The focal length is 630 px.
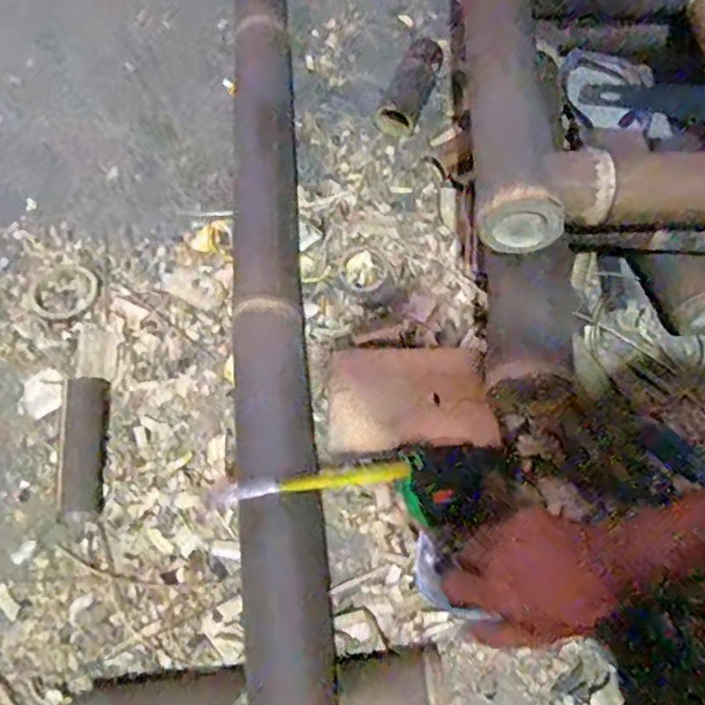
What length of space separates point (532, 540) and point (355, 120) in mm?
572

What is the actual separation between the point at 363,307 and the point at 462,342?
0.397ft

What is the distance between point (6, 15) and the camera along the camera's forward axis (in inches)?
37.33

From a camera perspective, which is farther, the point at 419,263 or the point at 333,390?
the point at 419,263

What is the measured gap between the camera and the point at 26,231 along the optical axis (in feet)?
2.532

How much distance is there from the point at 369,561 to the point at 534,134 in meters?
0.567

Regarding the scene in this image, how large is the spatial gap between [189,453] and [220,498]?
0.203 ft

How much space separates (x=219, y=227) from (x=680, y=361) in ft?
1.782

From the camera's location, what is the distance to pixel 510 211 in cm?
54.5

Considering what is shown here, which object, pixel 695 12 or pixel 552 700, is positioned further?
pixel 695 12

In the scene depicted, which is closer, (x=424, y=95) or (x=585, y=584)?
(x=585, y=584)

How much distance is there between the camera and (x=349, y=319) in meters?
0.717

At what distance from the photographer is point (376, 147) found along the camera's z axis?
819 mm

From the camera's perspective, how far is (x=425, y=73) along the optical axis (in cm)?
82.5

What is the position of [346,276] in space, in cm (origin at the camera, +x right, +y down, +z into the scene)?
(-0.7, -8.8, 72.9)

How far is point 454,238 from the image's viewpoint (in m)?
0.757

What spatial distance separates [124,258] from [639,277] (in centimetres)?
60.8

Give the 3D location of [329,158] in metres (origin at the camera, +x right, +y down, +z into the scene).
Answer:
(-0.030, -0.250, 0.813)

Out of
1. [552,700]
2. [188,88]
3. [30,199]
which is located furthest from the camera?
[188,88]

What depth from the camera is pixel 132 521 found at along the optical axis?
627 mm

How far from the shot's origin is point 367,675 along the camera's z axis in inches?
21.94

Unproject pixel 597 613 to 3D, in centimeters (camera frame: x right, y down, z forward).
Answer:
(23.1, 24.5, 58.2)

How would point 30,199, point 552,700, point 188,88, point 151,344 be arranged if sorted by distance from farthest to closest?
point 188,88, point 30,199, point 151,344, point 552,700
